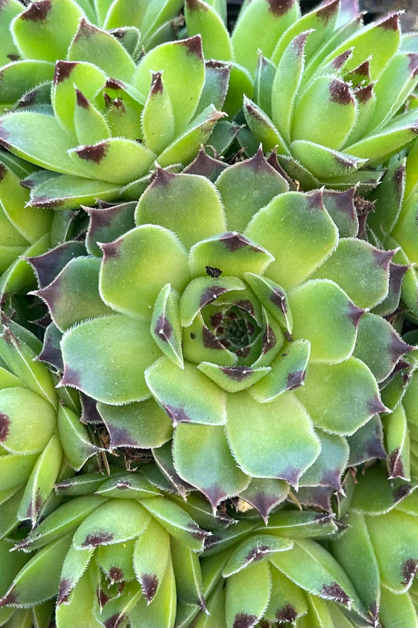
From the lens, the fleshy leaf @ (x=105, y=363) is about 0.18 m away.
To fit around the fleshy leaf @ (x=105, y=363), the fingers should spread 0.02 m.
The outer leaf @ (x=294, y=235) is approximately 0.02 m in width.
Side to side, the width of the sempervivum rosette @ (x=230, y=334) is about 0.08 m.
